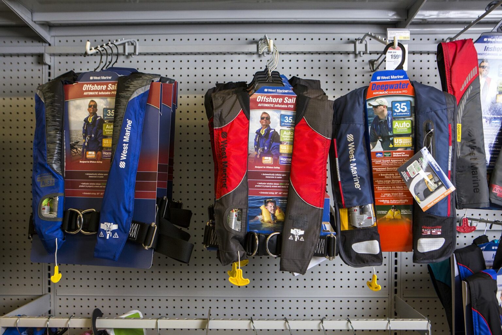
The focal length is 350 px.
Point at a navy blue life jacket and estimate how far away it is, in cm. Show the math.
Location: (49, 162)
Endpoints: (46, 250), (51, 80)
Size in pixels = sqrt((51 - 46)**2 + (250 - 80)**2) = 170 px
Actual size ~ 49.9 cm
Depth = focal length * actual size / size in pixels = 350 * 49.9 / 170 = 102.7 cm
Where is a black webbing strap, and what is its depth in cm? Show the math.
Location: (141, 231)
Endpoints: (29, 219), (189, 234)
Size in pixels = sqrt((189 - 29)**2 + (234 - 219)**2) = 161 px
Actual size ~ 47.3 cm
Depth = focal length * actual size / size in pixels = 350 * 47.3 / 161 = 102.8 cm
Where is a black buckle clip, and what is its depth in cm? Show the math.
Location: (81, 222)
Endpoints: (80, 232), (82, 210)
Size in pixels = sqrt((82 - 80)**2 + (232 - 210)**2) = 22 px
Actual size ~ 6.3 cm
Depth = focal length * actual size / size in pixels = 350 * 6.3 / 22 = 100.2 cm
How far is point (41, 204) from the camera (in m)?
1.011
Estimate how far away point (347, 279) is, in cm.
127.4
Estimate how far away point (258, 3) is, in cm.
120.4
